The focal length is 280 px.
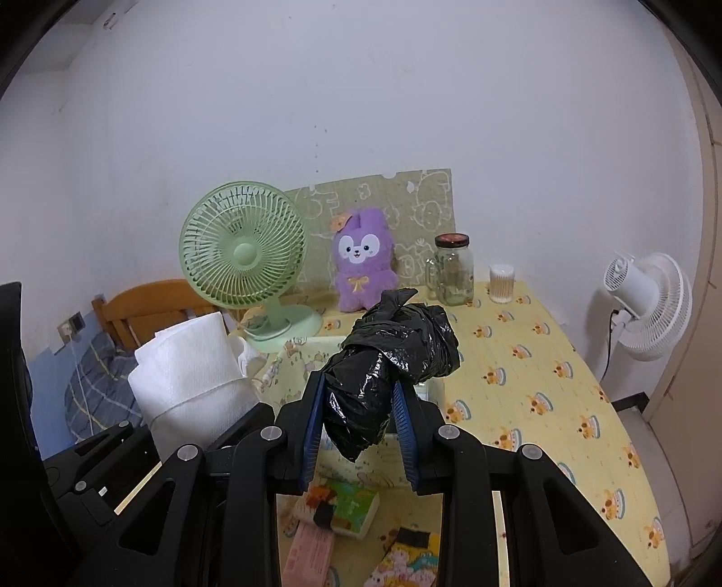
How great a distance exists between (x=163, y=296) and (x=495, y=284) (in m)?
0.98

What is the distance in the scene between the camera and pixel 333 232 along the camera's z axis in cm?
64.7

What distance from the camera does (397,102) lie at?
0.48 m

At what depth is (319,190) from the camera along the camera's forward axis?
601mm

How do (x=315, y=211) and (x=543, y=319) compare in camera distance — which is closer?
(x=543, y=319)

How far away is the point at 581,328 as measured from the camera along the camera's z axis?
659 millimetres

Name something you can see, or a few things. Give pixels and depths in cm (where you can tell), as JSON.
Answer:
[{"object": "yellow printed cloth", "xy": [519, 384], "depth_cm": 33.5}, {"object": "purple plush rabbit", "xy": [363, 267], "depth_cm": 56.8}, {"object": "green fan", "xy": [244, 267], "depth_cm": 40.0}, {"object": "white fan", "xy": [650, 307]}, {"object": "glass jar", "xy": [454, 271]}, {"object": "cotton swab tub", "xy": [502, 282], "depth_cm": 52.1}]

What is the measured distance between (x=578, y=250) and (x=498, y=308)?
13.37 inches

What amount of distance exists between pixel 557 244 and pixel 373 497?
696 mm

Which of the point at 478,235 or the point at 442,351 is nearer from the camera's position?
the point at 442,351

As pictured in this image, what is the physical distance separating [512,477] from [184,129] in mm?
895

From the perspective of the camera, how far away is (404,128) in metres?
0.51

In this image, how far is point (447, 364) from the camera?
132 millimetres

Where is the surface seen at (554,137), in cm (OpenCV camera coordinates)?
(46.7, -41.0, 44.4)

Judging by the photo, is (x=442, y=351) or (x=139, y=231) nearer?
(x=442, y=351)

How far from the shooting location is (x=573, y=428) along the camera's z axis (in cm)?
24.4

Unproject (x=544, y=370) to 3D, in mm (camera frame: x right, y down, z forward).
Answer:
(278, 92, 343)

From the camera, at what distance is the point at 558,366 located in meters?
0.34
